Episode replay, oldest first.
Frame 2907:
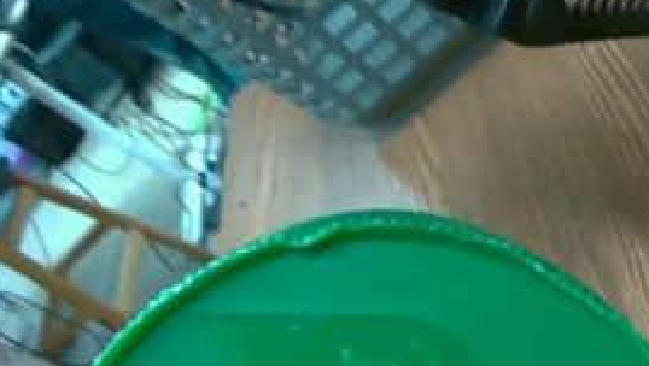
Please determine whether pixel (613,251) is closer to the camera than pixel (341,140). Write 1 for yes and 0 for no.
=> 1
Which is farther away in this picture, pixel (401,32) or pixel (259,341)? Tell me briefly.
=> It's pixel (401,32).
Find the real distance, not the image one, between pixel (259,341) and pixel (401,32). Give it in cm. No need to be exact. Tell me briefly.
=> The distance is about 54 cm.
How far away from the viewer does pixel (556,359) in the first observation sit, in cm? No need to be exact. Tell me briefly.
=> Depth: 7 cm.
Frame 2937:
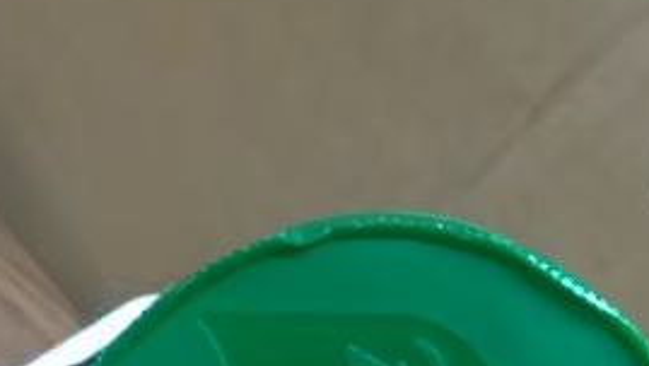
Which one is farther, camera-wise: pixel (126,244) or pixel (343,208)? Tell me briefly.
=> Pixel (126,244), by depth.
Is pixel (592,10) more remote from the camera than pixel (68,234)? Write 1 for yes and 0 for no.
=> 0
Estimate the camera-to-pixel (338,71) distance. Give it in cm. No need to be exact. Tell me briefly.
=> Depth: 28 cm.
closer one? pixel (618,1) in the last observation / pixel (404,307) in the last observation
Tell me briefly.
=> Pixel (404,307) in the last observation is closer.
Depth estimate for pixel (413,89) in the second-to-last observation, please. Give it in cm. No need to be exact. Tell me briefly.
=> Estimated at 64 cm.
